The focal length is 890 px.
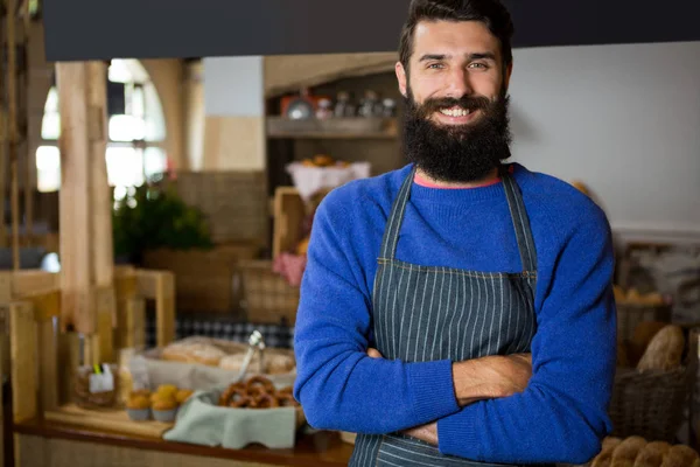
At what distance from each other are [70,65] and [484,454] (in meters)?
2.11

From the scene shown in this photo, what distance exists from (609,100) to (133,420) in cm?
441

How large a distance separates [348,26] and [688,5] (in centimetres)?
86

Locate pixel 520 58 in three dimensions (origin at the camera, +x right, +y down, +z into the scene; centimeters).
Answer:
(116, -118, 602)

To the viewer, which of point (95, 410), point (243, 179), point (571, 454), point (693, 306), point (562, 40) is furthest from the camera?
point (243, 179)

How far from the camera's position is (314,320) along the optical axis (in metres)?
1.73

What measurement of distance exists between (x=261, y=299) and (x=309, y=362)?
3.66 metres

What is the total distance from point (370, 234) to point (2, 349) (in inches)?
68.8

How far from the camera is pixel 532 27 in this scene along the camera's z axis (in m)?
2.23

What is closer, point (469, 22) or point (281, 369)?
point (469, 22)

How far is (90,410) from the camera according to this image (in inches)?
117

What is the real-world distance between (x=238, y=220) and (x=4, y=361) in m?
3.94

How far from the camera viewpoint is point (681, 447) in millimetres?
2426

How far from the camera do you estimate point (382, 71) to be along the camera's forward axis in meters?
6.48

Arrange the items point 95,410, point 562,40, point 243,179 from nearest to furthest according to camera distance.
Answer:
point 562,40, point 95,410, point 243,179

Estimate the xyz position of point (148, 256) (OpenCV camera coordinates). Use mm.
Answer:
(-1409, 159, 6211)

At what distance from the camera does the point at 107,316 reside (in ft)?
10.6

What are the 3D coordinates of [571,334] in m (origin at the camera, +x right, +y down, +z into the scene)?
(0.41, 0.19, 1.64)

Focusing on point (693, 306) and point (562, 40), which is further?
point (693, 306)

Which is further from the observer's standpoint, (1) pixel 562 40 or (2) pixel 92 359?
(2) pixel 92 359

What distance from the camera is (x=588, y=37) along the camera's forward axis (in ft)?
7.27

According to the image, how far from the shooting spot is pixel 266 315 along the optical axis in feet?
17.4

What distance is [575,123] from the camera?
20.3 feet
